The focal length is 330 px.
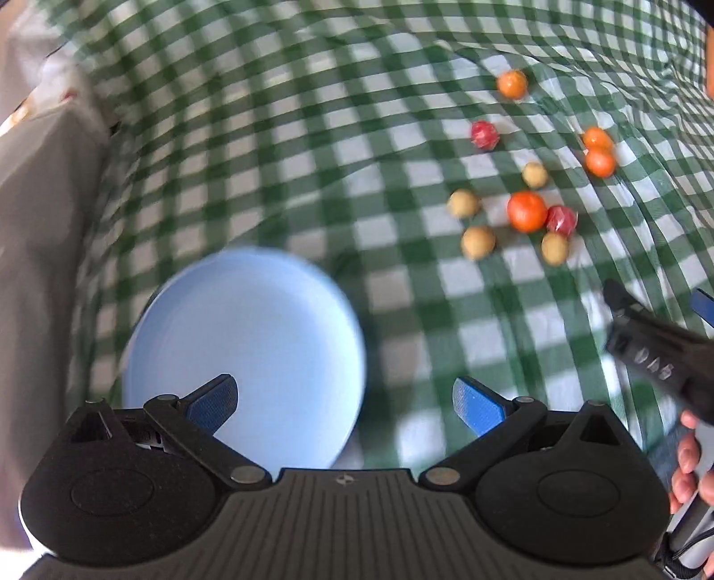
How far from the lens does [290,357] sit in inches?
9.19

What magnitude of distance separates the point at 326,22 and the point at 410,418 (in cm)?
44.2

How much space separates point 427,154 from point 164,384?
315 mm

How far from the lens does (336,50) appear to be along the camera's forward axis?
1.129ft

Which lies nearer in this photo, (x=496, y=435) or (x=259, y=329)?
(x=496, y=435)

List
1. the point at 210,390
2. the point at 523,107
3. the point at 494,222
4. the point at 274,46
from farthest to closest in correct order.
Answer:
the point at 274,46, the point at 523,107, the point at 494,222, the point at 210,390

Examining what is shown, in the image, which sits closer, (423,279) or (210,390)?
(210,390)

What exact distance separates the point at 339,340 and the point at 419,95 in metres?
0.302

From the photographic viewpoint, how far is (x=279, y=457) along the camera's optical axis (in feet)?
0.675

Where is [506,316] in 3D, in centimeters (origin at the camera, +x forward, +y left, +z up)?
(23.0, -12.0, -1.5)

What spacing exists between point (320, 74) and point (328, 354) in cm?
34.8

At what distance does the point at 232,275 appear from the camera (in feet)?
0.838

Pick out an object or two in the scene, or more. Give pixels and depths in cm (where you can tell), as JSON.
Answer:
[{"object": "empty blue plate", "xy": [250, 348], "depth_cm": 24.0}, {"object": "grey covered block", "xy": [40, 231]}]

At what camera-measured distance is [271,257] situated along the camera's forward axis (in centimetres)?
24.7

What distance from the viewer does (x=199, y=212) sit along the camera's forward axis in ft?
1.004

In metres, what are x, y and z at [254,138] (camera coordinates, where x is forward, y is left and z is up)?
(0.338, 0.106, 0.181)

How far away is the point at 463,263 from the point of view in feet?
0.829

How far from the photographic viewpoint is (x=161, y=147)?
361 mm
